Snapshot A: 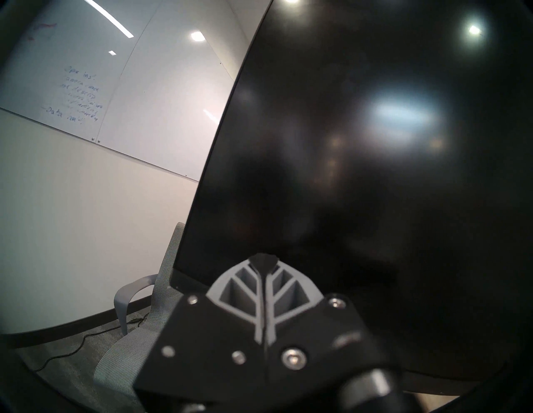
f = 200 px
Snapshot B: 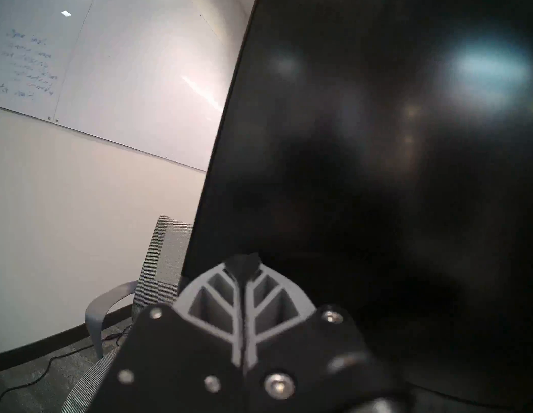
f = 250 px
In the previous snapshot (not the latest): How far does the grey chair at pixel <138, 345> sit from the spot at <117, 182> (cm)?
Looks like 101.9 centimeters.
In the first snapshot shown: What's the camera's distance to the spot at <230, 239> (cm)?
Somewhere near 14.2 centimeters.
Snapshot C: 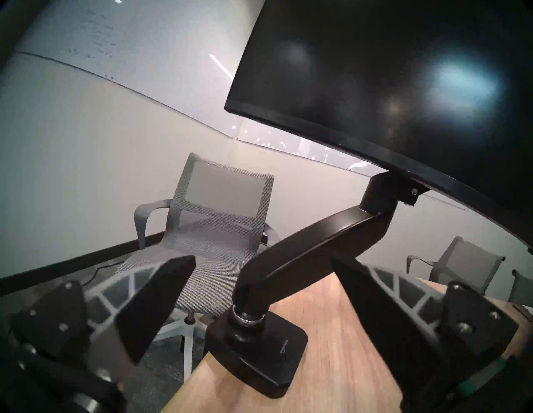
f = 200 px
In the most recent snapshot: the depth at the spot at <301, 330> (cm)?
24.7 centimeters, roughly.
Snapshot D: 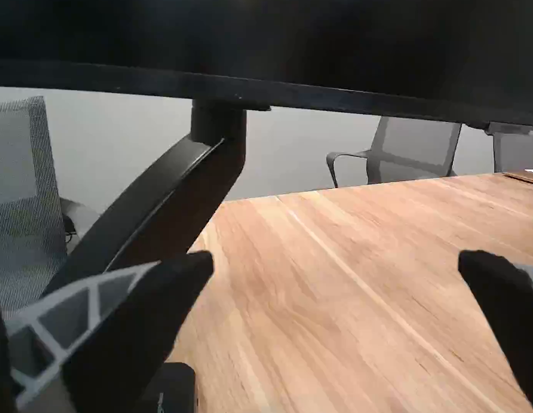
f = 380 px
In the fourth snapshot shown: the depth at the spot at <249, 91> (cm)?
That's 21.3 centimeters.
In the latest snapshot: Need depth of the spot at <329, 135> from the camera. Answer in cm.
266.4 centimeters from the camera.
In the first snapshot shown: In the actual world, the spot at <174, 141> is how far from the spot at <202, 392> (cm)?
181.9 centimeters or so.
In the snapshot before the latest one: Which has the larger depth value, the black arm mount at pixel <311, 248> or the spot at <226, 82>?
The spot at <226, 82> sits farther back.
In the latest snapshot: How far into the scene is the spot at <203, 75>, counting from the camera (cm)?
Its depth is about 20.6 centimeters.
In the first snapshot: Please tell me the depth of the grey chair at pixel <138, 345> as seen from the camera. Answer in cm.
Around 60.5 centimeters.
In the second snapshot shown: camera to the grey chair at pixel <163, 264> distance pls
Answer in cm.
About 87.4 centimeters.
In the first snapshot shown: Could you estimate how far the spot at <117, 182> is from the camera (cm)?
121.4 centimeters, roughly.
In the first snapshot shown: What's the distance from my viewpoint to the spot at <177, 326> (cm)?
Somewhere near 6.3 centimeters.
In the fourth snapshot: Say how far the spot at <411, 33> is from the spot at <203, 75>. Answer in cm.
Roughly 13.3 centimeters.
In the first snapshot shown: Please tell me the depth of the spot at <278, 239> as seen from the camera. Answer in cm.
13.4 centimeters.
